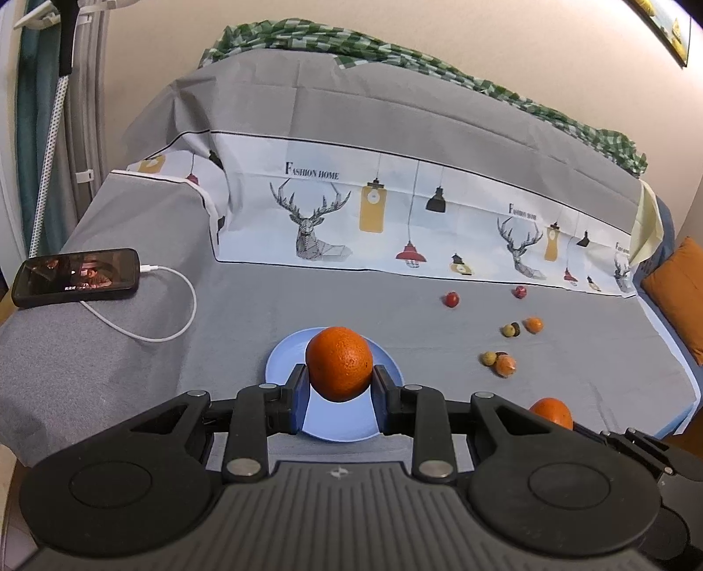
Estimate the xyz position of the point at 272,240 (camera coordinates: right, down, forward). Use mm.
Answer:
(-152, -115, 692)

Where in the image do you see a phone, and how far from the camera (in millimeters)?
[76, 277], 266 millimeters

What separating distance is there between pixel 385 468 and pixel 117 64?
3.658 ft

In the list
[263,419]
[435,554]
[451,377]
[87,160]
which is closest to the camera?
[435,554]

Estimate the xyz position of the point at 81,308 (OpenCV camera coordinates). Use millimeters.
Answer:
(-268, 16, 256)

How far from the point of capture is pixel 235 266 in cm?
62.2

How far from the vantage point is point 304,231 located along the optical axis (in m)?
0.717

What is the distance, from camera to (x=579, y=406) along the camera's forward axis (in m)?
0.489

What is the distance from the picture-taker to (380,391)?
11.6 cm

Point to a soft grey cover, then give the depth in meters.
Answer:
(229, 316), 0.517 meters

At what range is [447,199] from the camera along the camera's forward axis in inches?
30.45

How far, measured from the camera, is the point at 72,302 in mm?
254

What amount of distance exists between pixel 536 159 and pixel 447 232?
0.365 metres

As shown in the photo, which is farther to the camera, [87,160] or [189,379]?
[87,160]

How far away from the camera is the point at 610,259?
91.9 cm

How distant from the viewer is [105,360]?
0.240m

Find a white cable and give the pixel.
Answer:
[195,301]

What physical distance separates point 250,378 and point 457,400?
1.038ft

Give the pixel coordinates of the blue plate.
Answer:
(286, 362)

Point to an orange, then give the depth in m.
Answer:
(338,363), 0.139 m

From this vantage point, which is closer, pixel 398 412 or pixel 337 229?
pixel 398 412

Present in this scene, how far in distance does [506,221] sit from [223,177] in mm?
740
